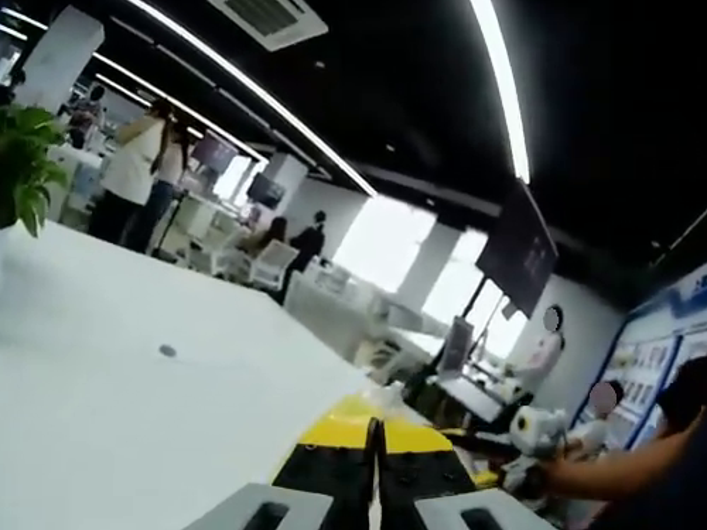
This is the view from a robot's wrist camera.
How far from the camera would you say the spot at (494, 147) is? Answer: 9.1 ft
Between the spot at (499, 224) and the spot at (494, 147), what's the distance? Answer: 8.0 ft
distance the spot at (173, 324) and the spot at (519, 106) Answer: 7.0 ft
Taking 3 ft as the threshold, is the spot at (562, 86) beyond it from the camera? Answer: Yes
